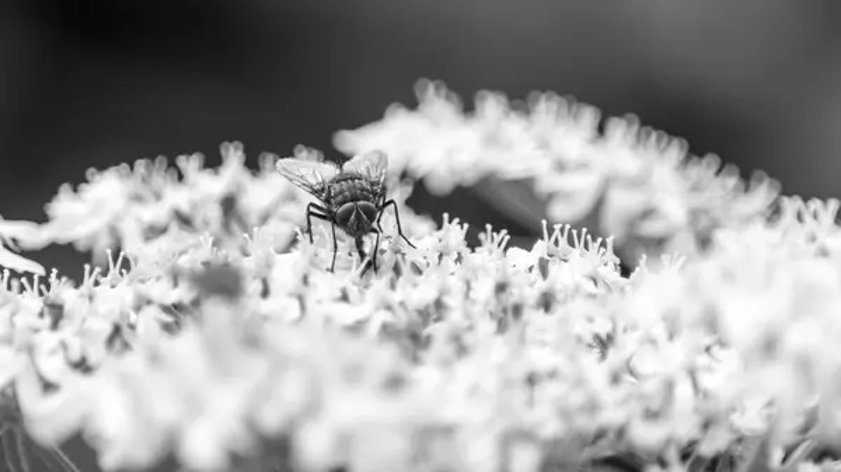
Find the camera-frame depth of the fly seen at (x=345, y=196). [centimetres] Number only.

13.9

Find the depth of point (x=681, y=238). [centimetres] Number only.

16.5

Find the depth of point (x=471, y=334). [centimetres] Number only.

11.6

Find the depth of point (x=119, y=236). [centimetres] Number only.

15.6

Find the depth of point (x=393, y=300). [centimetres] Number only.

12.2

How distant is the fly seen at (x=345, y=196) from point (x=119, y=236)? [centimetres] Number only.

2.5

